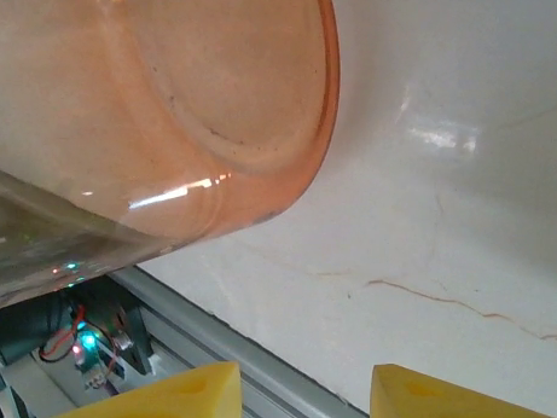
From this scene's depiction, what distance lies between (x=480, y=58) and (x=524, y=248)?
1.67 inches

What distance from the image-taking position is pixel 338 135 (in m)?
0.125

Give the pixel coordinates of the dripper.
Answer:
(158, 83)

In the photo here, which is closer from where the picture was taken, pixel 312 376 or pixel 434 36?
pixel 434 36

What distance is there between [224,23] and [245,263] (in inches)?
3.56

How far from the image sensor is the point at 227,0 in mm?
129

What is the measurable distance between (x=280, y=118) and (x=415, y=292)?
0.062 metres

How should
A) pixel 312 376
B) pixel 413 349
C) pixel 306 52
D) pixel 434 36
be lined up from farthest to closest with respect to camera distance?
pixel 312 376, pixel 413 349, pixel 306 52, pixel 434 36

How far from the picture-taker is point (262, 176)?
0.152 metres

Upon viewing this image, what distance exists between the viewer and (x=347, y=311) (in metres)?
0.156

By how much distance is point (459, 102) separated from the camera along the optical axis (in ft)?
0.322

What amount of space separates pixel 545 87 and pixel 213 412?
0.080 metres

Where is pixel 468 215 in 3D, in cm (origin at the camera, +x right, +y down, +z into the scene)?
(4.4, 0.2, 10.9)

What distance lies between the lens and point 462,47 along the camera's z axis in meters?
0.093

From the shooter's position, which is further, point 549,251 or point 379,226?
point 379,226

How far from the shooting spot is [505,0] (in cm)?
8.4

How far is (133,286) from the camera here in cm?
29.1

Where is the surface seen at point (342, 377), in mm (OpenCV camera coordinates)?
(24, 63, 176)
